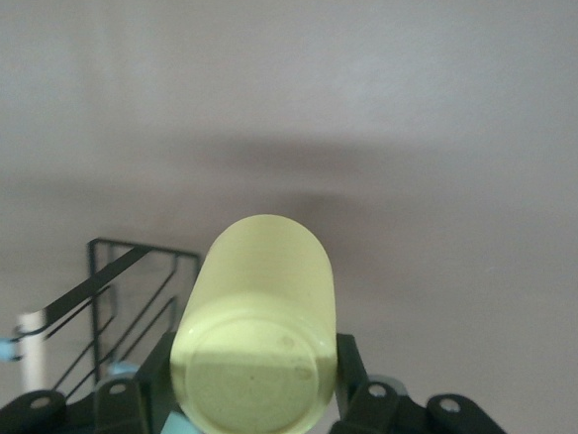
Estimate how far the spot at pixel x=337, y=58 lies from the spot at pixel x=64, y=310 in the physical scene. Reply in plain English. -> It comes to 314 mm.
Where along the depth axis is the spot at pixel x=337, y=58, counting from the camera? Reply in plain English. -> Somewhere near 353 mm.
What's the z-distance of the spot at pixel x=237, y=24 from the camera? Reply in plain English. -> About 356 mm.
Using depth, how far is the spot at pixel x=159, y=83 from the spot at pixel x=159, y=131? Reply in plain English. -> Estimated: 47 mm.
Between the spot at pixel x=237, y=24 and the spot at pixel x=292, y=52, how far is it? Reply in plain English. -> About 59 mm apart.
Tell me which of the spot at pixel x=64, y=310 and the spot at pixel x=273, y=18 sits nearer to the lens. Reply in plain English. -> That would be the spot at pixel x=64, y=310.
